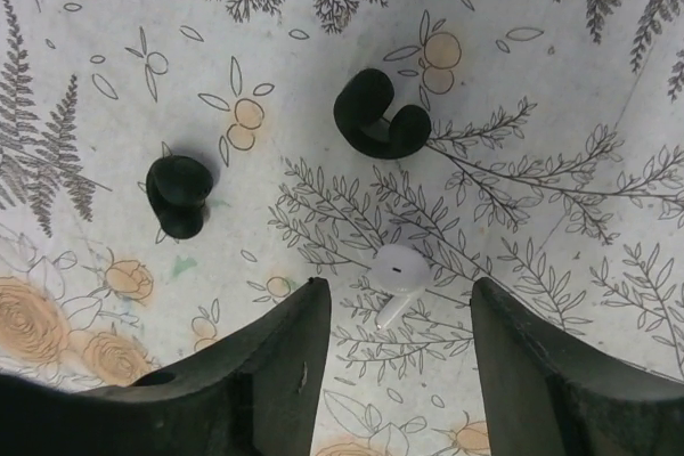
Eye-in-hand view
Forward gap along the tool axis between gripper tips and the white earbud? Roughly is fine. about 1cm
